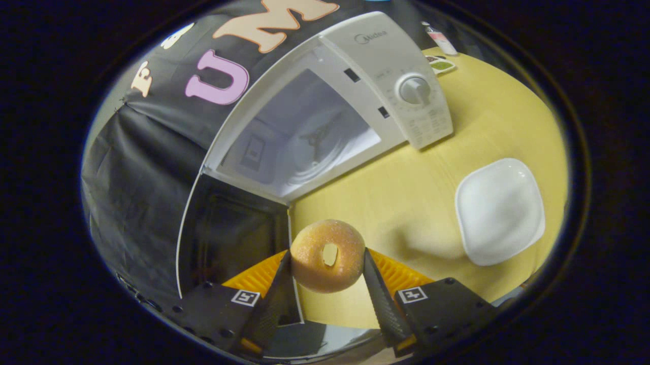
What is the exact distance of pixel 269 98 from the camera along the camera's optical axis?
0.522ft

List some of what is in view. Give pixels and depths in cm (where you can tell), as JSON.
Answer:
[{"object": "microwave oven", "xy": [325, 109], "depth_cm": 39.4}, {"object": "doughnut", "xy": [327, 255]}]

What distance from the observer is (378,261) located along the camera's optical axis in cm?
11.0

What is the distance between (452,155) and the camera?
0.198 metres

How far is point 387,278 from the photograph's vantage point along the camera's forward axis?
84mm

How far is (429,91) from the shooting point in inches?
5.13

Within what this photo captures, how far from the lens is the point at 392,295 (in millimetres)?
65

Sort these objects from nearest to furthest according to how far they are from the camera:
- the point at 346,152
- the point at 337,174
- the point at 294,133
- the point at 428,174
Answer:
1. the point at 428,174
2. the point at 346,152
3. the point at 337,174
4. the point at 294,133

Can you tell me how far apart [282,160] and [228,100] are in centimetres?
40.6

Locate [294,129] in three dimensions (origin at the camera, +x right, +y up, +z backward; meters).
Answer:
(-0.090, 0.190, -0.440)

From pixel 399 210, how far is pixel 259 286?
0.227 metres

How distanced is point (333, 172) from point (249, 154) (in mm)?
212

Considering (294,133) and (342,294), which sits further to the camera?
(294,133)

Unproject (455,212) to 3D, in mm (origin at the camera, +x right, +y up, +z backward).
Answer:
(185, -41, -172)

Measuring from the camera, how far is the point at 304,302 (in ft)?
0.911

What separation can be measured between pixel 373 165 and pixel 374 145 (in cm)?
5.5

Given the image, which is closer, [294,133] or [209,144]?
[294,133]

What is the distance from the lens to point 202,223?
0.216m
